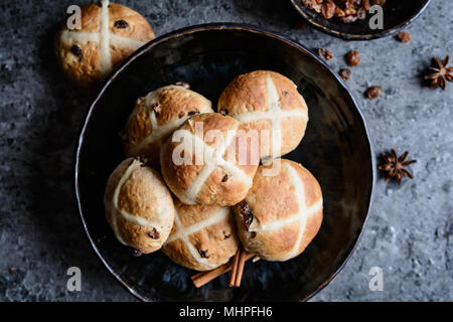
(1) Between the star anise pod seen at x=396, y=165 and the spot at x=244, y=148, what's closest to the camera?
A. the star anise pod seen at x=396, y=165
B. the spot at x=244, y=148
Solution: B
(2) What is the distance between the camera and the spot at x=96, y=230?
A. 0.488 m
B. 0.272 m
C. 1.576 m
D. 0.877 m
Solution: A
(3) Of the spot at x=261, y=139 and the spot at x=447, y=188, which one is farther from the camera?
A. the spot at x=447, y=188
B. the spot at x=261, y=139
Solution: A
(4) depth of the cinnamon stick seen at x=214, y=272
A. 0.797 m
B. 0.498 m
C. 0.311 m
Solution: B
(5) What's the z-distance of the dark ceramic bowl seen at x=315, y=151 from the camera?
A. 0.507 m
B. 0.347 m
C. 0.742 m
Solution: A
